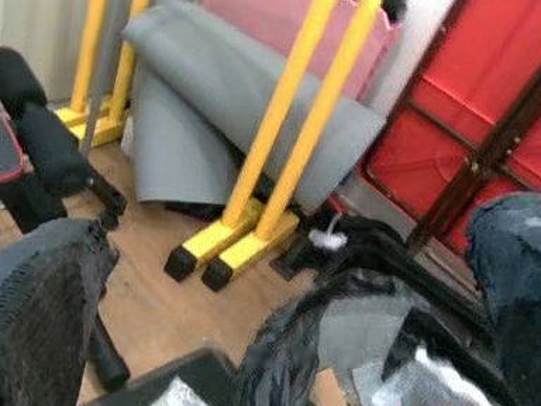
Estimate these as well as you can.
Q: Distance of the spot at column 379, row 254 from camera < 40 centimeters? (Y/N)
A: N.
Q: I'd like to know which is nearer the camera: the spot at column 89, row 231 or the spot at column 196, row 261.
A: The spot at column 89, row 231.
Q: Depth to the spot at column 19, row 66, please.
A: 75.0 centimeters.
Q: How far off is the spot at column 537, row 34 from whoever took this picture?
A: 106.5 centimeters.
